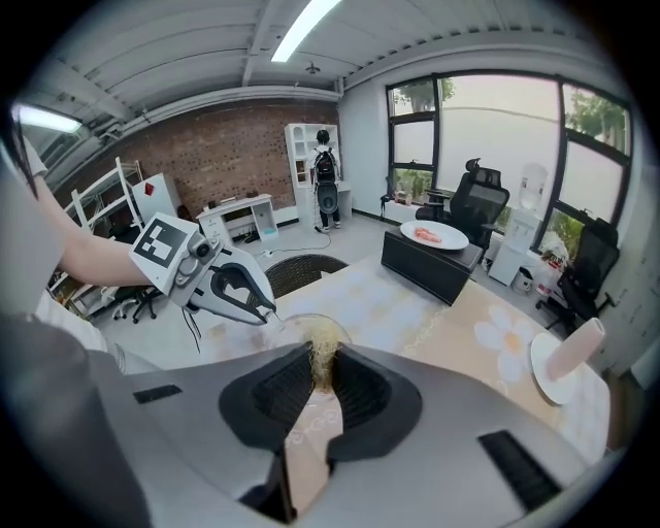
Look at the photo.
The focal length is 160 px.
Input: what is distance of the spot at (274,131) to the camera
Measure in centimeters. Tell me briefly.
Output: Somewhere near 224 cm.
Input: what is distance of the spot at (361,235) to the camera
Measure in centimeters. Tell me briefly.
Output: Somewhere near 246 cm.
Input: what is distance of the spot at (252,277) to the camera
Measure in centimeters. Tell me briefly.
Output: Somewhere near 20 cm.
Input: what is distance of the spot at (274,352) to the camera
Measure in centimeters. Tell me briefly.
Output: Somewhere near 9 cm.
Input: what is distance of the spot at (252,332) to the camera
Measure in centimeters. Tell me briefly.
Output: Somewhere near 27 cm.
